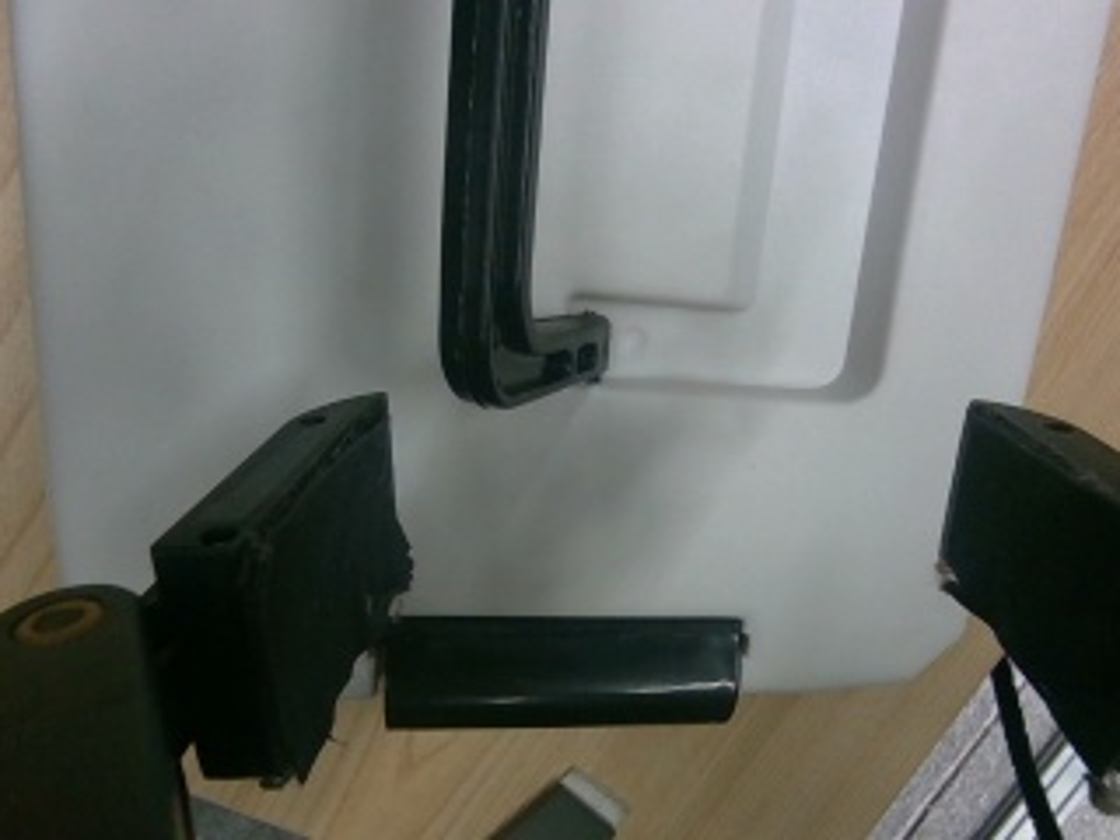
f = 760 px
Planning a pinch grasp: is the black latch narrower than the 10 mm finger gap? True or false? false
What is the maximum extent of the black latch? ~68 mm
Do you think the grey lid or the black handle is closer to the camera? the black handle
